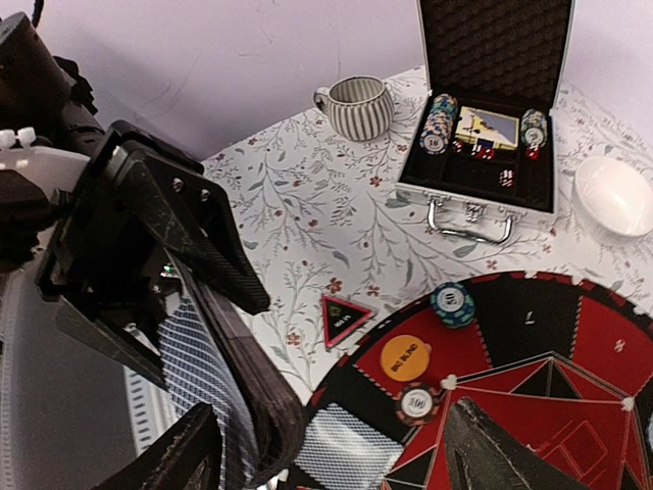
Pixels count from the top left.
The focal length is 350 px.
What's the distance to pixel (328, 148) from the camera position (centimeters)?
53.2 centimeters
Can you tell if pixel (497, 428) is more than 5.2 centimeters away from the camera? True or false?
True
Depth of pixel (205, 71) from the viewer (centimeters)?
53.9 centimeters
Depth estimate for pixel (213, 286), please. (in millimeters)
123 millimeters
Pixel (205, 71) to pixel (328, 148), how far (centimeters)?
26.6 centimeters
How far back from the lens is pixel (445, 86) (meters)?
0.482 meters
